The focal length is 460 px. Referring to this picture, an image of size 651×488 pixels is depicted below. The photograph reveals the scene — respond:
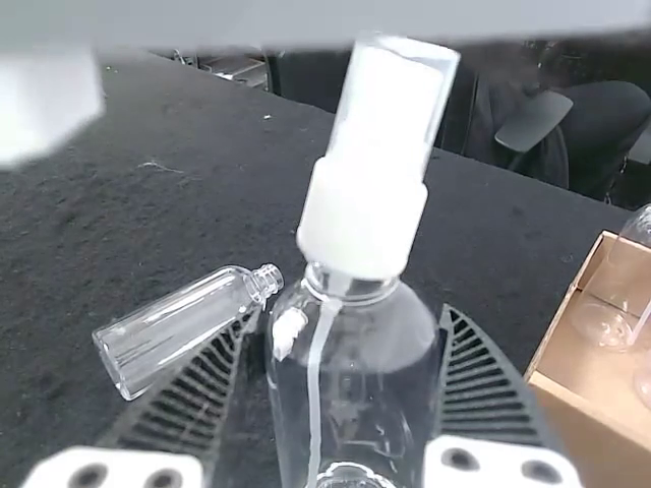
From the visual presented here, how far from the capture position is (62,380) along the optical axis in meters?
0.251

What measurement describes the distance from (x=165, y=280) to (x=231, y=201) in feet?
0.297

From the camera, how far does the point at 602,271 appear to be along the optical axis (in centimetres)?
28.3

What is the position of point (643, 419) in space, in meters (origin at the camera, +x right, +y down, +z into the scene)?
(0.180, 0.100, 0.256)

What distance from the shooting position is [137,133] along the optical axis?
430 millimetres

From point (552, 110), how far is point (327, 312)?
83.3 centimetres

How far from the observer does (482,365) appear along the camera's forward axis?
101 millimetres

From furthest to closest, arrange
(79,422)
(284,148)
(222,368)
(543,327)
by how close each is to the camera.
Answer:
(284,148)
(543,327)
(79,422)
(222,368)

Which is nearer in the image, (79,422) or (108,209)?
(79,422)

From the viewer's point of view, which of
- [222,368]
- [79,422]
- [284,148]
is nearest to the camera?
[222,368]

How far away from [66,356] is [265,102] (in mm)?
321

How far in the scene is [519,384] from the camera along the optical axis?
94 millimetres

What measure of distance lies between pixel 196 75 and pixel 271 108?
0.363ft

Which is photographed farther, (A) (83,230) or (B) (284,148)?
(B) (284,148)

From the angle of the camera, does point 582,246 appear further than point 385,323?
Yes

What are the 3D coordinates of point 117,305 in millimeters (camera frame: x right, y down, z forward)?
(-126, 41, 288)

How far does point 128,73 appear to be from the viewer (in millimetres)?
520

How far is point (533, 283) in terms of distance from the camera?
0.321 metres

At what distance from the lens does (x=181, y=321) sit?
269mm

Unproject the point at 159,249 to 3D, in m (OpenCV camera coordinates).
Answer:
(-0.113, 0.007, 0.325)

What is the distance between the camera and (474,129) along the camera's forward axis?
2.411 feet

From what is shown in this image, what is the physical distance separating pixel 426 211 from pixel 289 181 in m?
0.117

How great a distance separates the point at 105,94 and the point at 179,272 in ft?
0.916
